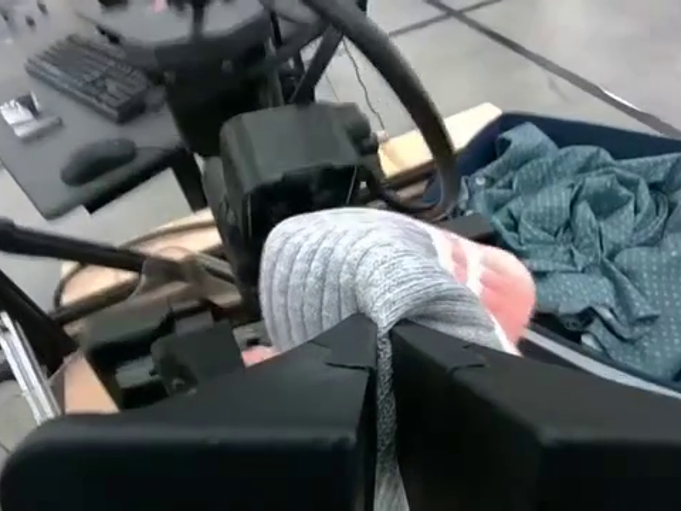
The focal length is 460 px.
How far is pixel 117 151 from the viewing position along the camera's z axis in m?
0.73

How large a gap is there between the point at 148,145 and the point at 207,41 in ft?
2.11

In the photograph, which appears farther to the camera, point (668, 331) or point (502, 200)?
point (502, 200)

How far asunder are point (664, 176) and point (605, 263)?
0.12m

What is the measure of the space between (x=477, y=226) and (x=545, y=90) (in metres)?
2.54

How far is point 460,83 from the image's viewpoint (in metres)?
2.55

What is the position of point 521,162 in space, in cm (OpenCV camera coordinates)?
(20.0, -10.3, 51.1)

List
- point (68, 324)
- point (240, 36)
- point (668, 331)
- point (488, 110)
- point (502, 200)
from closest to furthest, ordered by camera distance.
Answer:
point (240, 36) < point (668, 331) < point (502, 200) < point (68, 324) < point (488, 110)

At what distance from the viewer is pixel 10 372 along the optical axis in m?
0.56

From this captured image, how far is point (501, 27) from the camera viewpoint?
2910mm

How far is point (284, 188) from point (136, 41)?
0.10 m

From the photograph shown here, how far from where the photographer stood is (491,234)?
22.6 centimetres

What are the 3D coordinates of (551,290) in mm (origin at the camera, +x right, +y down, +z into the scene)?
(188, 31, 413)

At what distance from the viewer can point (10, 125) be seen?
0.88 metres

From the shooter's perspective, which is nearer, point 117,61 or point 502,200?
point 502,200

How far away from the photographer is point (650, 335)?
40.2 cm

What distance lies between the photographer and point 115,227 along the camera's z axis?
6.507 ft
